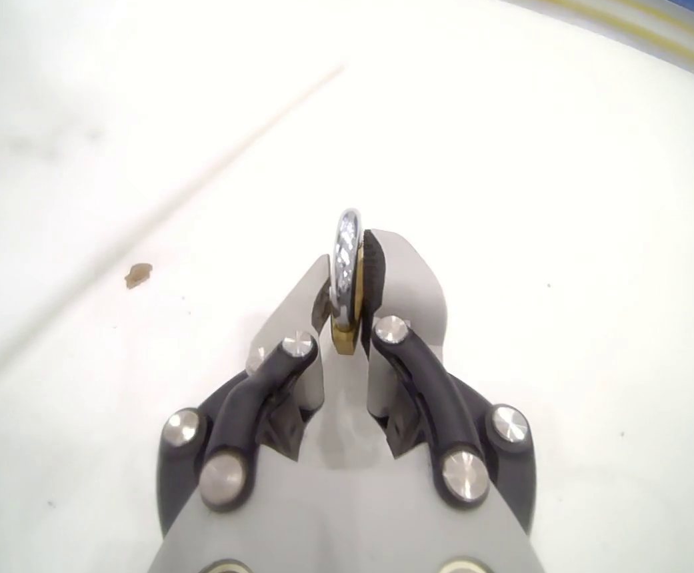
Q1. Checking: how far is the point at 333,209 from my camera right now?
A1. about 179mm

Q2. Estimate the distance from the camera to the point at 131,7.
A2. about 249mm

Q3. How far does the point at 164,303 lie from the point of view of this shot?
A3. about 159mm

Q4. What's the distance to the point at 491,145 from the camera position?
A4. about 198mm

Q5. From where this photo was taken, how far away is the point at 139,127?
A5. about 199mm

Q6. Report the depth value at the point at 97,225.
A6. about 174mm

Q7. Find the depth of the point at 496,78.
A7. about 216mm

